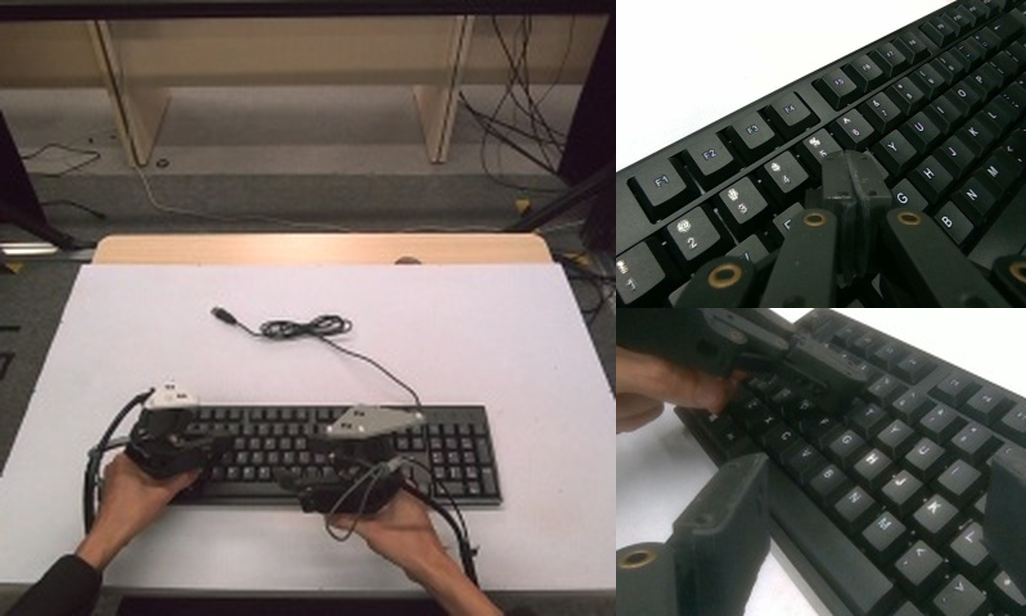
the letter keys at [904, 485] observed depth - 6.4 inches
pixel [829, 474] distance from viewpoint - 7.1 inches
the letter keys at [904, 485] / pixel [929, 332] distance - 5.5 inches
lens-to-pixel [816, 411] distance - 8.2 inches
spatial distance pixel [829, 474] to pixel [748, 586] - 3.9 inches
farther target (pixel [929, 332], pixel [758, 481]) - pixel [929, 332]
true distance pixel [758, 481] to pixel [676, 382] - 4.3 inches
